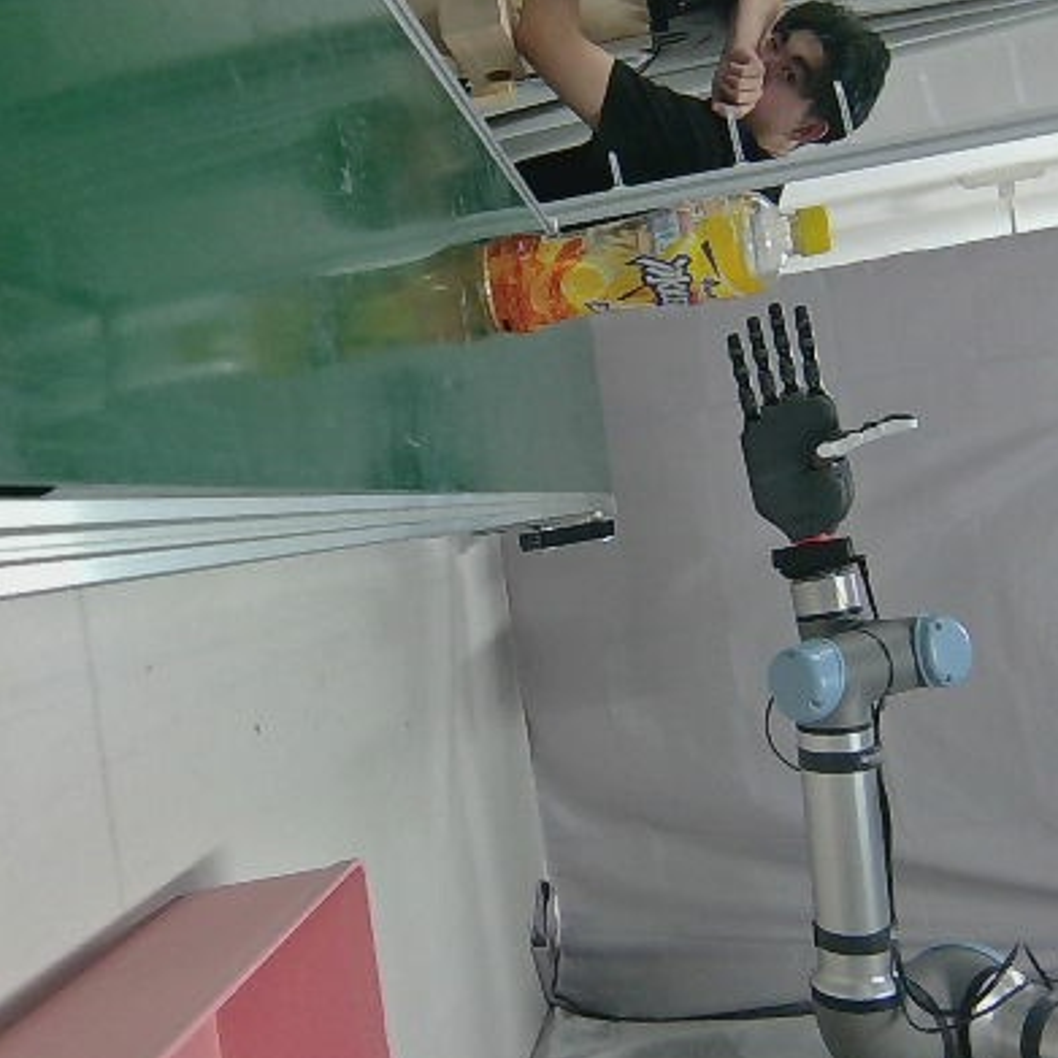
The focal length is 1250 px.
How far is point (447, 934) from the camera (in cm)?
122.3
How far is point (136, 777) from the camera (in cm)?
67.7
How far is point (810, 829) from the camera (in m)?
1.264
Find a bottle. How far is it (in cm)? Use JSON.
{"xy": [699, 250], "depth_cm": 80.3}
